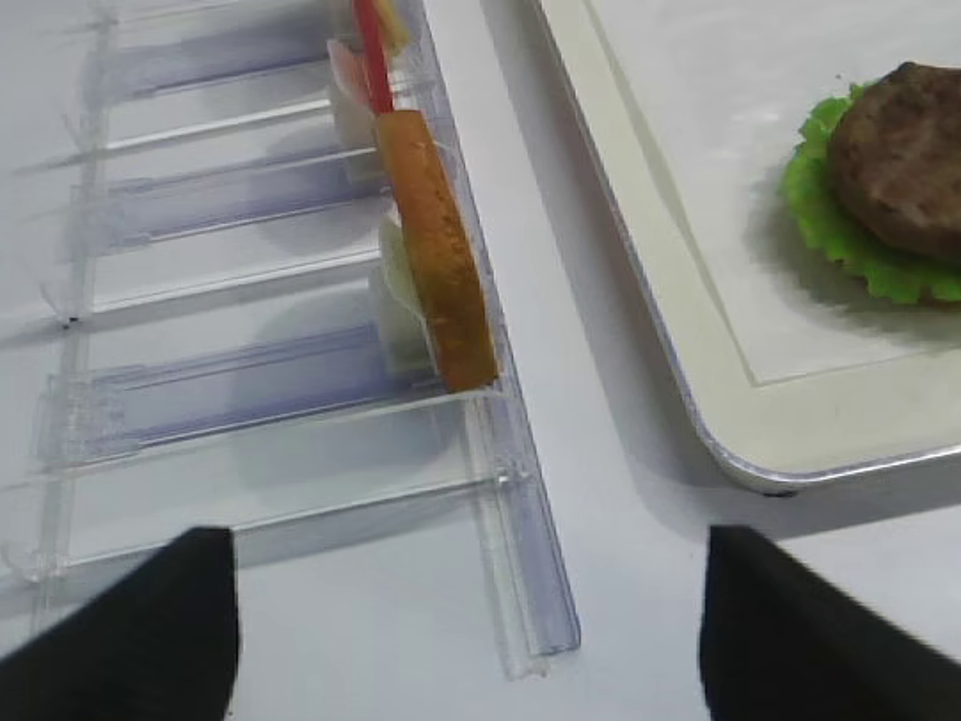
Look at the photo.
[INFO] the tray at (x=684, y=377) fingertip range (mm): 223
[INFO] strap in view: False
